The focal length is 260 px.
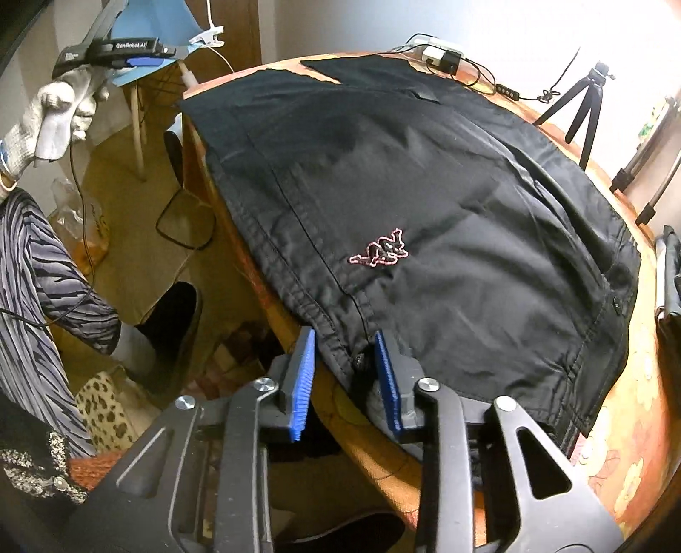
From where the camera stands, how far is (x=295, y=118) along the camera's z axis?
0.690 feet

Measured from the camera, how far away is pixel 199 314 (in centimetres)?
48.4

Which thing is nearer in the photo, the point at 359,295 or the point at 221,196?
the point at 359,295

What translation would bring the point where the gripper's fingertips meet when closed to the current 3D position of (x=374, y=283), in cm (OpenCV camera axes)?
(1.5, -3.1, 0.4)

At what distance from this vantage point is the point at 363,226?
5.96 inches

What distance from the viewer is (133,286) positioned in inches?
21.33

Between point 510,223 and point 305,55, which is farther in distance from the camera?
point 305,55

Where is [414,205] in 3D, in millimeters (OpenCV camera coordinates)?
(46, -42, 160)

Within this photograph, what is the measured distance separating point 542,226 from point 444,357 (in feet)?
0.431

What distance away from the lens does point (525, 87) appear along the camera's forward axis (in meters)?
0.368

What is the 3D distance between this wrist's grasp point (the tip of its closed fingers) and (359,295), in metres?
0.026

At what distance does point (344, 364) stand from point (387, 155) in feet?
0.480

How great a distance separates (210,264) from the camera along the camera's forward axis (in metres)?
0.568

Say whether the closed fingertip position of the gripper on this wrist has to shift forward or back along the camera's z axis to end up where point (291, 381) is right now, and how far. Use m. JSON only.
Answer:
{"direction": "back", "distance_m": 0.050}

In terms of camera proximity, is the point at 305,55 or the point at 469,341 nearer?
the point at 469,341

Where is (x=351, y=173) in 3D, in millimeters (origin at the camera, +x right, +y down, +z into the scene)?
(6, -67, 172)

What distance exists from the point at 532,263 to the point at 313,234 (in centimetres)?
14.6

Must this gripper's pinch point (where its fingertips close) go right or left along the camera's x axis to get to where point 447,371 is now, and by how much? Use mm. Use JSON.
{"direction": "right", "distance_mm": 50}

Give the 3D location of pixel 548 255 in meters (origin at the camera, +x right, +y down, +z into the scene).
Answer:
(0.149, -0.011, 0.147)

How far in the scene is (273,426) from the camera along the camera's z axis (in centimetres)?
6.2

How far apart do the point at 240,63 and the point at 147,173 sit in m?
1.031

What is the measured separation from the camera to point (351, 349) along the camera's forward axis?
0.117 meters

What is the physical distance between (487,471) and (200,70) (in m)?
1.900

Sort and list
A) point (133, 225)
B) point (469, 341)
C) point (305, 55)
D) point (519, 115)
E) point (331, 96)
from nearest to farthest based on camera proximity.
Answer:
point (469, 341), point (331, 96), point (519, 115), point (133, 225), point (305, 55)

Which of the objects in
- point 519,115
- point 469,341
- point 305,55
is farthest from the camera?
point 305,55

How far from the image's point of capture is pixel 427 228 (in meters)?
0.152

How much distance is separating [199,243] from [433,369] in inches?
25.45
